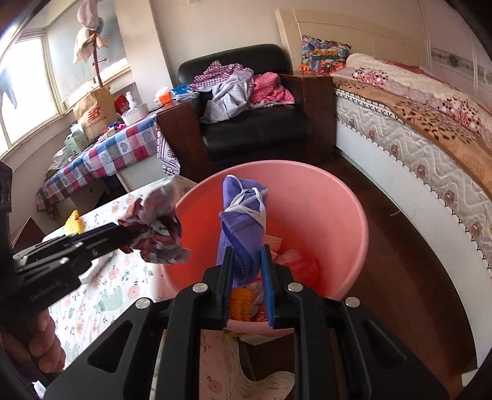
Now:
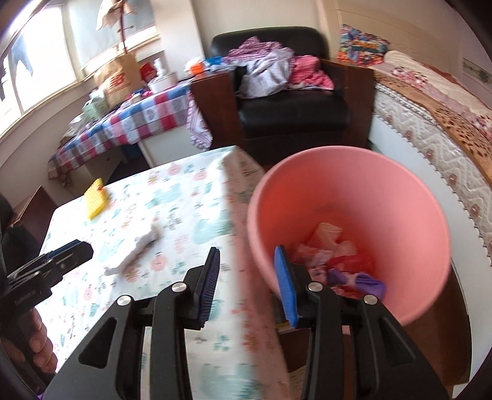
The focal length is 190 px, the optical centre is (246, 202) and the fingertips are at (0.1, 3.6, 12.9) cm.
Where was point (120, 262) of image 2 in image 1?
[88, 274]
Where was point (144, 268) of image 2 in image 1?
[104, 278]
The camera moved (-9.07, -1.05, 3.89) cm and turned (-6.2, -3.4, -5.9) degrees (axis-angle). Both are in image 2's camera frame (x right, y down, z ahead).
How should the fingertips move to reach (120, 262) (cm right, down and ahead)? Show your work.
Match in image 1: (88, 274)
Lens distortion: too large to triangulate
Depth ~ 19.3 cm
Right of the camera ~ -16.0 cm
Down from the camera ~ 7.5 cm
From the fingertips = (right, down, depth) - fingertips = (-16.0, 7.5, 19.3) - (0.1, 3.6, 12.9) = (-16.1, 3.9, 6.4) cm
Would the fingertips close on that exact spot? no
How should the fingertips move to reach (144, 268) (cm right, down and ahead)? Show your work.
Match in image 1: (104, 278)
Lens distortion: too large to triangulate
Depth ~ 19.7 cm
Right of the camera ~ -12.6 cm
Down from the camera ~ 8.0 cm
From the fingertips = (right, down, depth) - fingertips = (-12.6, 8.0, 19.7) - (0.1, 3.6, 12.9) = (-12.7, 4.4, 6.8) cm
Would the fingertips close on that exact spot? no
